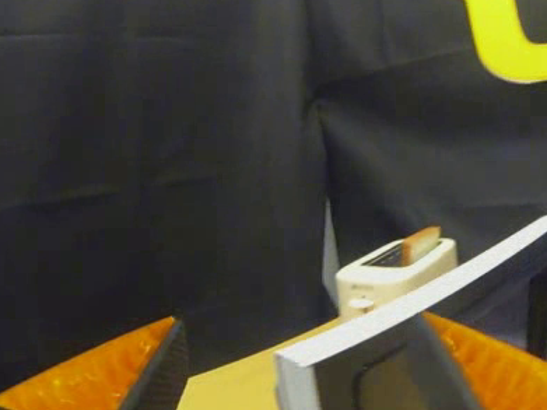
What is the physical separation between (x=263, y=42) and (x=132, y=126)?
414 mm

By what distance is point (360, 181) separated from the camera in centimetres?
115.6

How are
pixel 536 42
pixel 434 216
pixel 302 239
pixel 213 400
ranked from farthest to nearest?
1. pixel 302 239
2. pixel 434 216
3. pixel 536 42
4. pixel 213 400

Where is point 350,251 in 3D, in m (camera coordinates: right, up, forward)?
(0.207, -0.148, 1.234)

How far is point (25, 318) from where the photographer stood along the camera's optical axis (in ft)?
2.768

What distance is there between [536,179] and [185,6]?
2.923ft

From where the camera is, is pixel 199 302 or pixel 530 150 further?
pixel 199 302

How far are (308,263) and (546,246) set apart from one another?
2.761ft

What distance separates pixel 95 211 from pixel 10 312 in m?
0.319

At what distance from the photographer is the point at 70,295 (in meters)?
0.892

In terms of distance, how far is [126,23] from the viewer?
89.7 centimetres

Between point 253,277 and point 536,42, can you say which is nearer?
point 536,42

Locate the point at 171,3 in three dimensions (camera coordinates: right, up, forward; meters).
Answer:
(-0.243, 0.523, 0.942)

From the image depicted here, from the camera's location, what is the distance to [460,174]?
3.089 ft

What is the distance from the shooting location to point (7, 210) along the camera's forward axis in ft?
2.667

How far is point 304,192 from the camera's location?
117.0 centimetres

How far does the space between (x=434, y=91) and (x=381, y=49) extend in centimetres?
18.8

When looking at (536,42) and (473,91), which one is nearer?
(536,42)

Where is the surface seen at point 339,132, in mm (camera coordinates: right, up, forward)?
(172, 216, 1174)

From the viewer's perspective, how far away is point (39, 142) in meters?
0.834

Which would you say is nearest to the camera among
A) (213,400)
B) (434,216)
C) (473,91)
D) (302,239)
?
(213,400)

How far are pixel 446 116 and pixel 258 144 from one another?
448mm

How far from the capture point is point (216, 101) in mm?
1024
